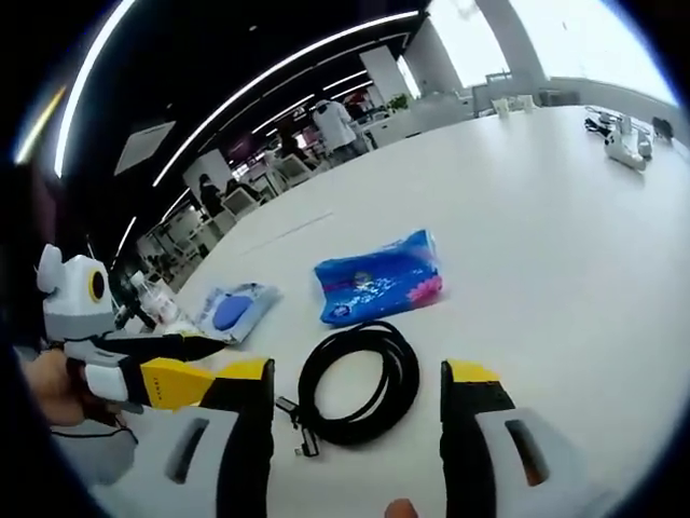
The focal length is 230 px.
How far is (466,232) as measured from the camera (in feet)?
0.827

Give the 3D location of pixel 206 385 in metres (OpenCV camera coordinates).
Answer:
(-0.079, 0.065, 0.088)

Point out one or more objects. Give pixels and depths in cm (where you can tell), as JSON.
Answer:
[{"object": "cable coil", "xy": [359, 381]}, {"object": "pale blue pack", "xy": [234, 309], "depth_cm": 34.2}, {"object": "bright blue pack", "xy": [381, 277], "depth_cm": 24.3}]

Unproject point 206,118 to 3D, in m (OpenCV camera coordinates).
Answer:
(-2.880, -2.799, 3.031)

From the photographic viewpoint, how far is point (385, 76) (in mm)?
4034

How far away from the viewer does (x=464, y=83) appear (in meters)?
2.815

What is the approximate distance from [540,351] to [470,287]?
0.092 metres

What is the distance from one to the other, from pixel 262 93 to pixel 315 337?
5.860 metres

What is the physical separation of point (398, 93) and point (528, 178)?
5.638m

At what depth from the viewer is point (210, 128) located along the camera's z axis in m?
3.872

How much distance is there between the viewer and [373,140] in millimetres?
2770

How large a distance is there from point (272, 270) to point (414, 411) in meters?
0.361

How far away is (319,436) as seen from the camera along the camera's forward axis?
0.137m

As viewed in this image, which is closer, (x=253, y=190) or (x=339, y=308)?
(x=339, y=308)

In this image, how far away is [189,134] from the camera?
3.129 m

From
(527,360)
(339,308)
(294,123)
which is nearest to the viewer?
(527,360)

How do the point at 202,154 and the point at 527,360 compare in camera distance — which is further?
the point at 202,154

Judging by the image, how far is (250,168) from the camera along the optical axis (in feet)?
11.061
